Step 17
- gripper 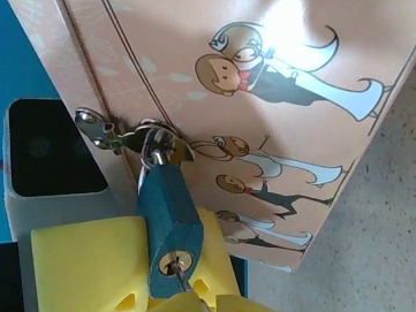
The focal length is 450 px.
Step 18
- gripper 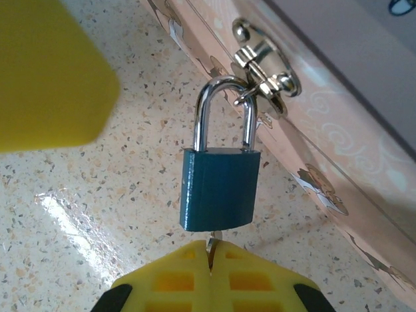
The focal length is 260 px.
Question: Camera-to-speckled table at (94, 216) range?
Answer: Roughly 5.3 in

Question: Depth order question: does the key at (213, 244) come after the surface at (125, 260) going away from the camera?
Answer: No

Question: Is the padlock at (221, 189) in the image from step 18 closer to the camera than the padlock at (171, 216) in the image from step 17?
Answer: Yes

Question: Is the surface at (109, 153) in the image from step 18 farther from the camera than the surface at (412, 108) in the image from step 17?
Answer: No

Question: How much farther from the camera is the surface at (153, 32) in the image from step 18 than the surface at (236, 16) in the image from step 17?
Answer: 2.4 in

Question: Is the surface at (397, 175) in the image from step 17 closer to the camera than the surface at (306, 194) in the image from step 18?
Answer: No

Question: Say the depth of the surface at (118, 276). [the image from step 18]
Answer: Roughly 5.1 in

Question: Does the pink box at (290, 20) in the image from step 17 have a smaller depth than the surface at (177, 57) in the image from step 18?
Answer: Yes

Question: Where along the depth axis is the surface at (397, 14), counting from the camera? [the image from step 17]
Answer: Roughly 2.9 in

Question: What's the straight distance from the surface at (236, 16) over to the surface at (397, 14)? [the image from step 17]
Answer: Roughly 1.1 in

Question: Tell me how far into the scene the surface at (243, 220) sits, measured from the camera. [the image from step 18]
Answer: Roughly 3.3 in

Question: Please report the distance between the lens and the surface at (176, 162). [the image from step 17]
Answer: Roughly 5.1 in

